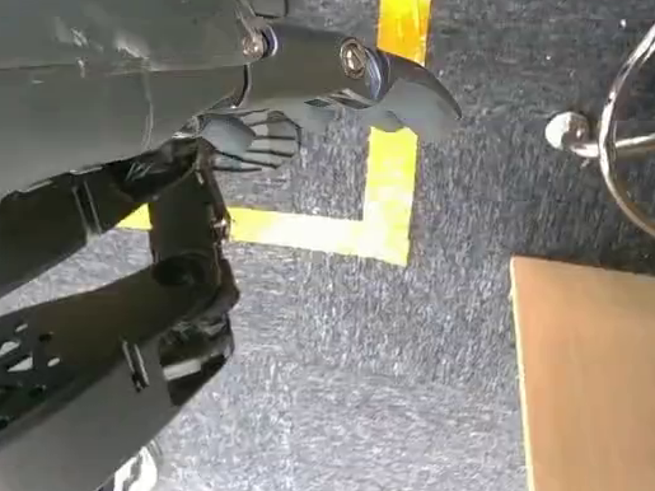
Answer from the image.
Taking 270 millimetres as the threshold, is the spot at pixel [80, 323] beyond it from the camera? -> yes
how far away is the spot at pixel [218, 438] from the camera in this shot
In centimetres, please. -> The camera is 128.2 centimetres from the spot at pixel [218, 438].
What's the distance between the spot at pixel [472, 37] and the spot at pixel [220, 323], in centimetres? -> 47.4 centimetres
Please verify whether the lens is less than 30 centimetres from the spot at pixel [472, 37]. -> no
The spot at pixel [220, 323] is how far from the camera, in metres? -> 0.441 metres, roughly.
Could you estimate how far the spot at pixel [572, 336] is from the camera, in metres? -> Around 0.699 metres.
